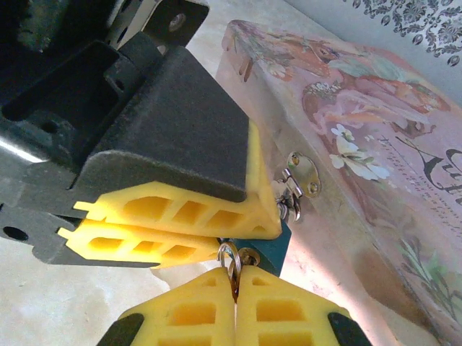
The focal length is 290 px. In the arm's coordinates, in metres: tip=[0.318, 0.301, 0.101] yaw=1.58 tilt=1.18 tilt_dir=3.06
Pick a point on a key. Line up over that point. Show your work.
Key: at (235, 278)
Spot straight below the gripper: (233, 283)
Gap right in the image ≈ -0.001 m
Gap up in the image ≈ -0.003 m
Image right, in the arm's axes = (cos(yaw), sin(yaw)) = (cos(1.58), sin(1.58)) = (-0.009, 1.000)
Image up, in the arm's axes = (-sin(yaw), cos(yaw)) = (-1.000, -0.009)
Move = gap right * image right + gap up * image up = -0.001 * (-0.009, 1.000) + (-0.003) * (-1.000, -0.009) = (0.003, -0.001) m
New position = tip + move = (0.318, 0.301) + (0.003, -0.001) = (0.321, 0.300) m
Distance to move = sqrt(0.003^2 + (-0.001)^2) = 0.003 m
Lined up before the move (within 0.02 m)? 0.003 < 0.02, so yes
